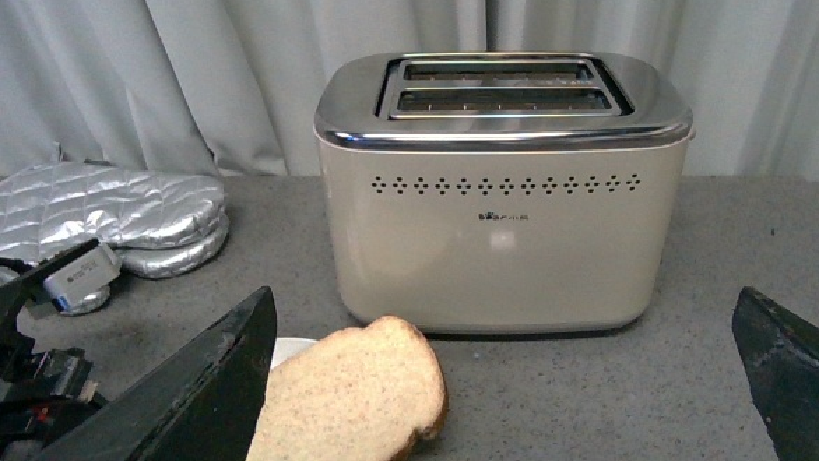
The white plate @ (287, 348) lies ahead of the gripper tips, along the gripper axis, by 21.3 centimetres.
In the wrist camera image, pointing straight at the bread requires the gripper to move down.
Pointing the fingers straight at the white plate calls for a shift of 12.7 centimetres left and 24.3 centimetres down.
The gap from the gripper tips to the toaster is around 24.9 centimetres.
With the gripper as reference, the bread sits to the left.
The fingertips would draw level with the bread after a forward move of 15.7 centimetres.
